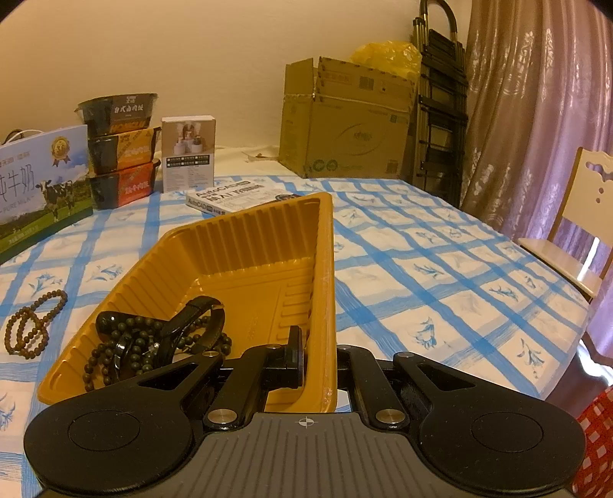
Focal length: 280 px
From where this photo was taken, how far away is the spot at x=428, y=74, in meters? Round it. 1.24 meters.
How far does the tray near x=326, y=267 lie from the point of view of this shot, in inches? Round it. 6 inches.
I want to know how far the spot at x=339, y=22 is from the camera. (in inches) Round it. 41 inches.
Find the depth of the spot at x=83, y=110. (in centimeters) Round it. 40 centimeters.
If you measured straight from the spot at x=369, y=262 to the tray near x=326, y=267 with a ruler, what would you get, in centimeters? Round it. 30 centimeters.
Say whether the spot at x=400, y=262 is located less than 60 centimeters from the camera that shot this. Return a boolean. True
